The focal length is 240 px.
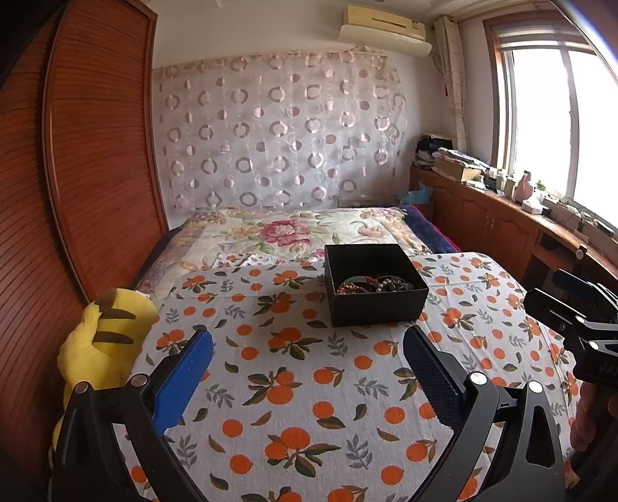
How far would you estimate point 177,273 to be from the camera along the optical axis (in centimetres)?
77.6

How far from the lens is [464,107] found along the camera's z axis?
151.1cm

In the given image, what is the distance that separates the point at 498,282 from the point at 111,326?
81.3 centimetres

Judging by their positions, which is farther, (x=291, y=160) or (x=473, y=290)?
(x=291, y=160)

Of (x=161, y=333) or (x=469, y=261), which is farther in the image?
(x=469, y=261)

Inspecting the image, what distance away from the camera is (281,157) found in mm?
1951

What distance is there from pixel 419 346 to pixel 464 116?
97.62 inches

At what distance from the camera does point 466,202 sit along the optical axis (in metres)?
1.434

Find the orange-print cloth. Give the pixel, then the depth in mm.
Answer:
[293,370], 248 mm

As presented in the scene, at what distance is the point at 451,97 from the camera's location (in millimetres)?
1499

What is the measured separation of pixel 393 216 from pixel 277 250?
31.27 inches

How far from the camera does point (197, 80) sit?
1.454m

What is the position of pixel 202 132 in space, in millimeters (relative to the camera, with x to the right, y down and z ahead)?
(-941, -1152, 1716)

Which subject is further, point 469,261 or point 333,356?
point 469,261

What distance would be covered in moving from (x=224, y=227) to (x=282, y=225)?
324mm

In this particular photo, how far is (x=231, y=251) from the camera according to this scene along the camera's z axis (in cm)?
104.6

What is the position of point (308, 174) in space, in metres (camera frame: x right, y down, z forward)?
(-0.007, -0.804, 2.060)

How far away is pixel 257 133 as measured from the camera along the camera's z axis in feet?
5.929
